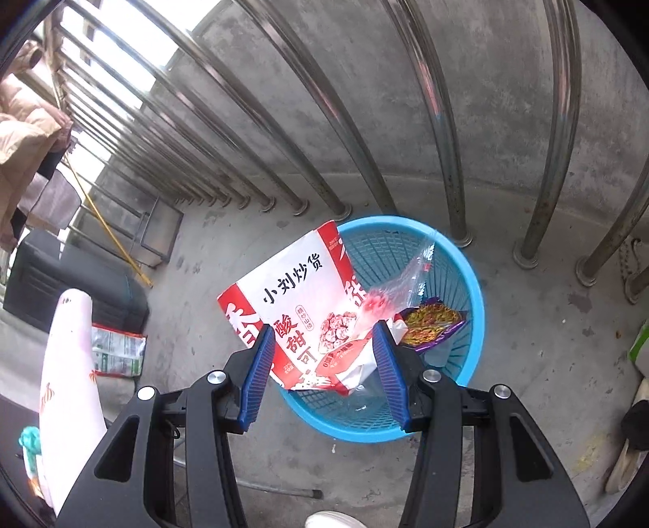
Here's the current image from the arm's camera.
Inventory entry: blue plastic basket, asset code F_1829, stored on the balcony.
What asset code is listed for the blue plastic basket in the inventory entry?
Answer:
The asset code listed for the basket is F_1829.
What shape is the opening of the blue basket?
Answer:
The opening of the basket is round.
Estimate how far the green-white packet at (116, 351) lies from the red-and-white snack bag at (300, 301) in the physical scene. [m]
Answer:
~1.098 m
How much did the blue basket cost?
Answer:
Can't tell from the photo
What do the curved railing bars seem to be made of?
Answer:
Shiny metal
